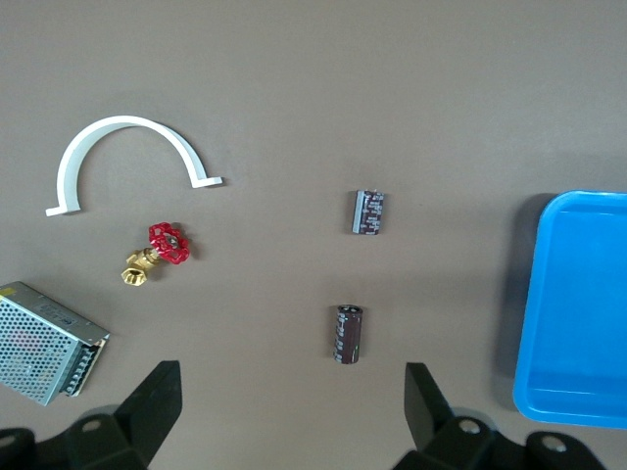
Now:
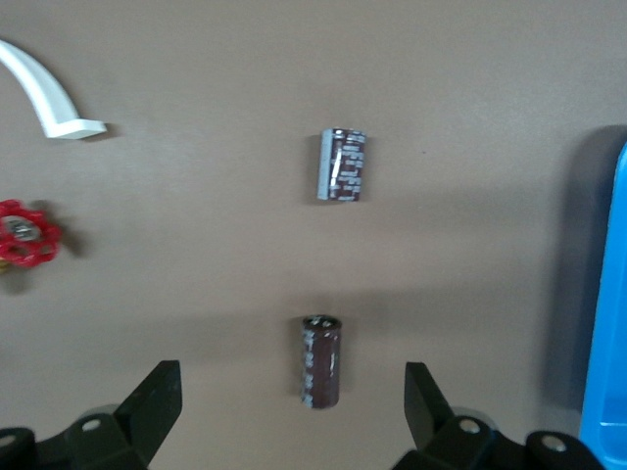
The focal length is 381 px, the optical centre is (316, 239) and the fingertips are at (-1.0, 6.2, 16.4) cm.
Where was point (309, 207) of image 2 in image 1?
[345, 235]
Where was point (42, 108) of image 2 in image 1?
[190, 170]
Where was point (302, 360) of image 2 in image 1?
[336, 332]
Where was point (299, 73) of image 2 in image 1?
[344, 153]
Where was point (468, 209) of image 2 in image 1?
[448, 241]
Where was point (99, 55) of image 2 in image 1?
[221, 136]
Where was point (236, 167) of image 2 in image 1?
[301, 209]
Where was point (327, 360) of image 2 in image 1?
[353, 333]
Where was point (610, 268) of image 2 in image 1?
[534, 285]
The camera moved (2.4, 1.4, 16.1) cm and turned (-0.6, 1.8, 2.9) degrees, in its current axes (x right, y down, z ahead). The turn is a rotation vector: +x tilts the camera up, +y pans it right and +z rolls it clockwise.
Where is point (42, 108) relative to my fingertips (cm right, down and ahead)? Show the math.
In image 1: (190, 170)
Lens distortion: small
Corrected for the turn = (190, 170) rotated by (0.6, -1.8, -2.9) degrees = (173, 172)
Parallax in x = 173 - 42 = 131 px
Pixels from centre = 173 - 316 = -143 px
Depth = (focal length · move right - pixels from centre · move ahead) / parallax = (381 · 2.4 - (-143) · 16.1) / 131 = (914.4 - (-2302.3)) / 131 = 3216.7 / 131 = 24.6 cm
Right of the camera ≈ -17.9 cm
Down from the camera ≈ -8.5 cm
Offset = (right, down, depth) - fingertips = (-17.9, -8.5, 24.6) - (-1.0, 6.2, 16.4) = (-16.9, -14.7, 8.2) cm
Would the fingertips close on that exact spot? no
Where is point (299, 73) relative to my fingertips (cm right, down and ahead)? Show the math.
In image 1: (344, 153)
Lens distortion: small
Corrected for the turn = (344, 153) rotated by (0.6, -1.8, -2.9) degrees = (328, 148)
Parallax in y = 148 - 73 = 75 px
Pixels from centre = 148 - 239 = -91 px
Depth = (focal length · move down - pixels from centre · move ahead) / parallax = (381 · 1.4 - (-91) · 16.1) / 75 = (533.4 - (-1465.1)) / 75 = 1998.5 / 75 = 26.6 cm
Right of the camera = (x - centre x) · depth / focal length = (299 - 316) · 26.6 / 381 = -1.2 cm
Down from the camera = (y - centre y) · depth / focal length = (73 - 239) · 26.6 / 381 = -11.6 cm
Offset = (right, down, depth) - fingertips = (-1.2, -11.6, 26.6) - (-1.0, 6.2, 16.4) = (-0.2, -17.8, 10.2) cm
Would the fingertips close on that exact spot? no
